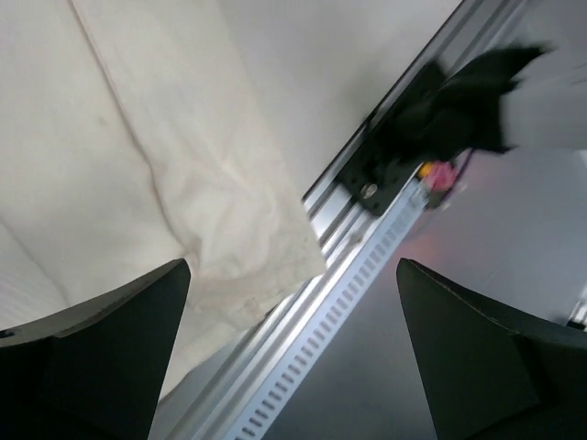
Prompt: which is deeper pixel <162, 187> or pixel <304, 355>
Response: pixel <304, 355>

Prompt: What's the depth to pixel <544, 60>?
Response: approximately 0.278 m

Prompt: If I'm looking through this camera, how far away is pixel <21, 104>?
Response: approximately 0.259 m

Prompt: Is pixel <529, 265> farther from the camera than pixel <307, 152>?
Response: yep

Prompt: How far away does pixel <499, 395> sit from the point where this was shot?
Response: approximately 0.076 m

